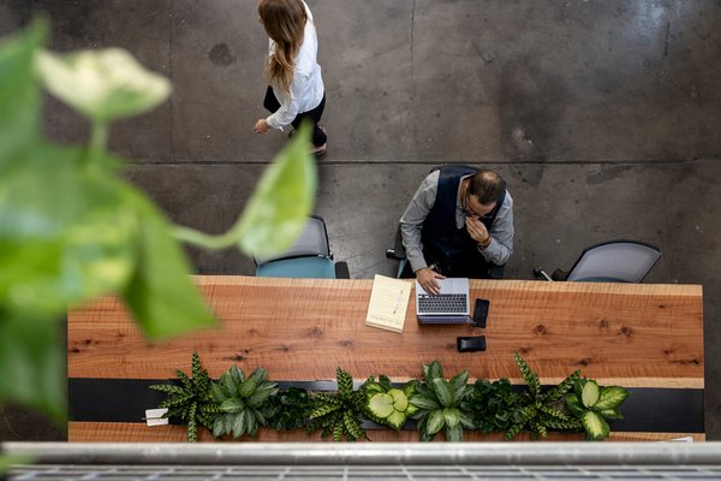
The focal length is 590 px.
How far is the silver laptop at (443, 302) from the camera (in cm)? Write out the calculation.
Edge pixels: (415, 300), (469, 300)
Physical size across the line of sight ≈ 27.6 cm
Apparent size = 469 - 415 = 54 px
Depth = focal length × physical size / apparent size = 590 × 27.6 / 54 = 301.6 cm
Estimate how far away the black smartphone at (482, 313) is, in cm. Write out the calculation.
Edge pixels: (483, 298), (478, 327)
Physical size across the line of sight ≈ 15.0 cm
Apparent size = √((483 - 478)² + (327 - 298)²) = 29 px
Depth = focal length × physical size / apparent size = 590 × 15.0 / 29 = 305.2 cm
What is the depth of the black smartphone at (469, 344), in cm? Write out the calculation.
Edge pixels: (456, 344), (486, 344)
Physical size across the line of sight ≈ 14.9 cm
Apparent size = 486 - 456 = 30 px
Depth = focal length × physical size / apparent size = 590 × 14.9 / 30 = 293.0 cm
